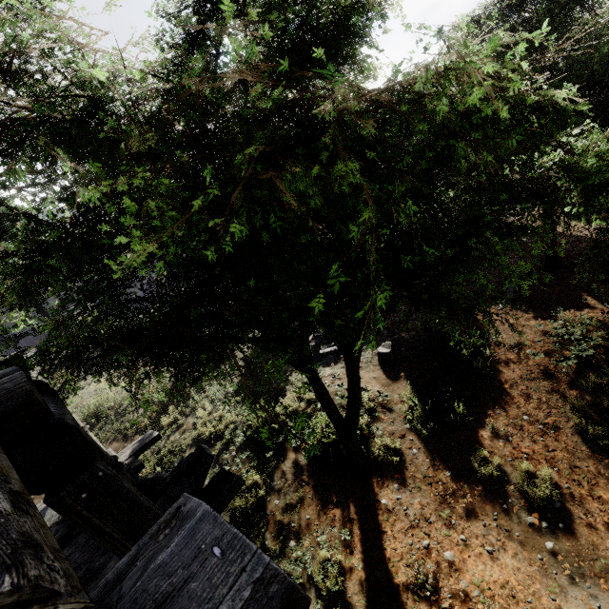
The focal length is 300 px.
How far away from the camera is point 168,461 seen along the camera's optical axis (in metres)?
8.75

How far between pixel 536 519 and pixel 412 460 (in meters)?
2.20

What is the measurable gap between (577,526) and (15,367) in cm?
897

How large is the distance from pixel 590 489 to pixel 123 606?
777cm

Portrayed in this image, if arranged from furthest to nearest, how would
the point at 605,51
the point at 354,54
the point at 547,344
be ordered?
the point at 547,344, the point at 605,51, the point at 354,54

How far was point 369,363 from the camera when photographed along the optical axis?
9.78 metres

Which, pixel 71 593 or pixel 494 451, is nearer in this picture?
pixel 71 593

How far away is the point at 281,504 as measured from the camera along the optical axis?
22.2 ft

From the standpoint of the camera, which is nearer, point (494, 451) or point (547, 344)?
point (494, 451)

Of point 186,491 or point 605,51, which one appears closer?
point 186,491

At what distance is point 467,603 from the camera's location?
476 cm

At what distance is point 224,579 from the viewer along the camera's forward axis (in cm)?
95

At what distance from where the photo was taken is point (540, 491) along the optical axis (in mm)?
5625

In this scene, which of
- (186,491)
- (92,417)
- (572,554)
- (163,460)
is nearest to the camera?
(186,491)

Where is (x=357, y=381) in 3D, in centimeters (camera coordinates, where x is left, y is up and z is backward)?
(-105, -152, -604)

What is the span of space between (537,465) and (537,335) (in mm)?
3744

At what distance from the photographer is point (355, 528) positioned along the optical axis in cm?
605

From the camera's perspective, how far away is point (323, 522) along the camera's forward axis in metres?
6.29

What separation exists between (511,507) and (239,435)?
6.40m

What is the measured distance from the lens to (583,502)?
5406mm

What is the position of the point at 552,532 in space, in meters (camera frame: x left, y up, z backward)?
(-4.23, -3.89, -5.19)

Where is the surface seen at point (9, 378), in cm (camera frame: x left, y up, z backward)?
(232, -58, -240)

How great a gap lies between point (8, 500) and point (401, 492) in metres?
6.88
